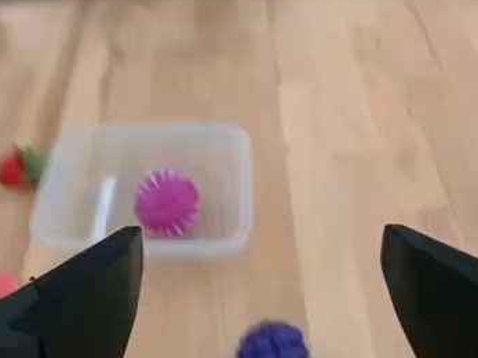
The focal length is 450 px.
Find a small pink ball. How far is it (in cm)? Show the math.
Pixel: (165, 201)
Endpoints: (135, 203), (197, 203)
Span in pixels = 197 - 135 = 62 px
Actual span ≈ 5.0 cm
Distance from the camera = focal length · actual span / span in pixels = 450 · 5.0 / 62 = 36.3 cm
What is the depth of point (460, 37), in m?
0.522
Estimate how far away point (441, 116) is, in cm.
45.4
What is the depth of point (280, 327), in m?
0.301
